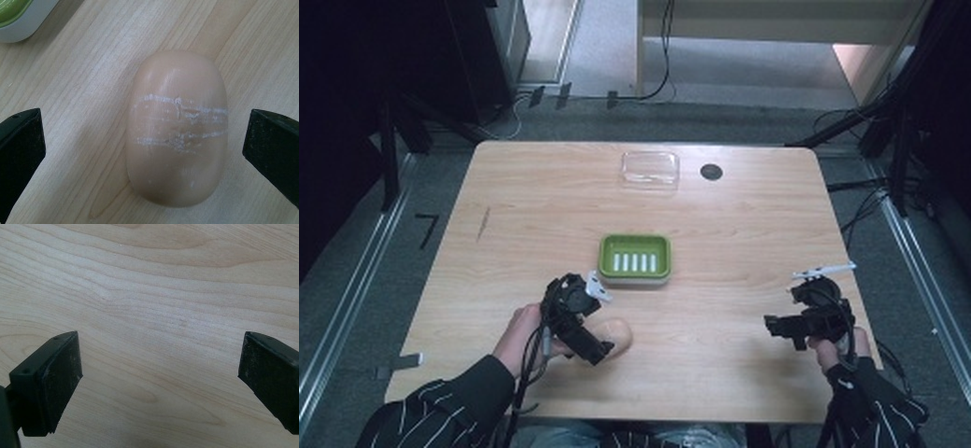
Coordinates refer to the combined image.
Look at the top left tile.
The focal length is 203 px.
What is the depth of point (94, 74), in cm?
13.9
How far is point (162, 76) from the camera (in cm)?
11.3
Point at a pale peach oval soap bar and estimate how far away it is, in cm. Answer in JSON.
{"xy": [177, 126], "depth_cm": 10.8}
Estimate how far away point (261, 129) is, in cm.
8.1
